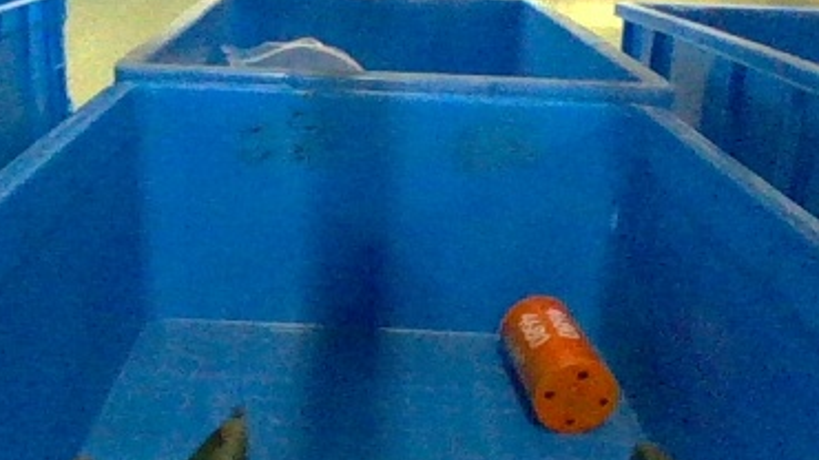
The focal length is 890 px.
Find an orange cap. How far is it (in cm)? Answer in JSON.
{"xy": [558, 363], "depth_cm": 45.8}
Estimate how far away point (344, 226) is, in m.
0.551
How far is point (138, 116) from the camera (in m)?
0.526
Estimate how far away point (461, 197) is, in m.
0.542
